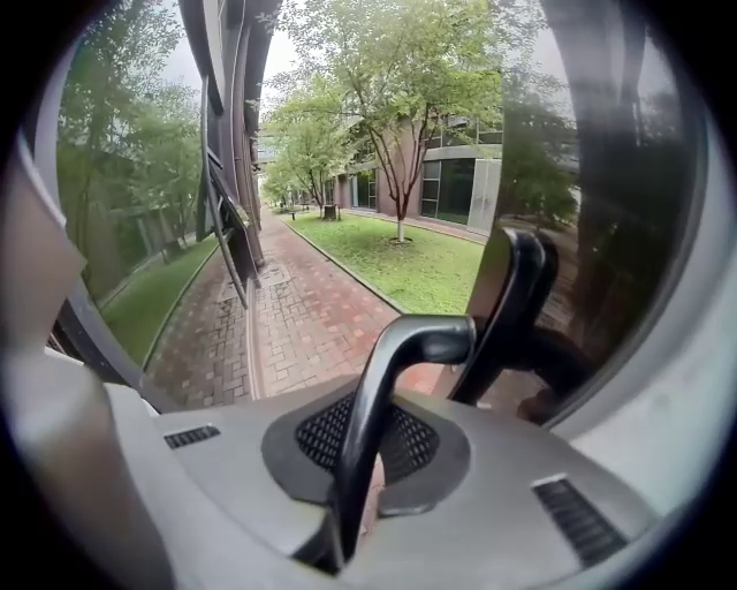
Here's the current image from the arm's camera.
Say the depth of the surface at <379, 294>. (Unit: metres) 2.182 metres, roughly.
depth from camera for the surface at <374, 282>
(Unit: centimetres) Maybe 245.0 centimetres.
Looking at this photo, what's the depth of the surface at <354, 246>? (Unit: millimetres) Looks like 3874 millimetres.
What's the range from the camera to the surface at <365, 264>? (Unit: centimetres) 298.5 centimetres from the camera.
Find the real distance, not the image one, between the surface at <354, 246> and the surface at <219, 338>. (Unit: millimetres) Approximately 3134 millimetres.
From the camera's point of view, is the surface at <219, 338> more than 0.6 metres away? Yes.
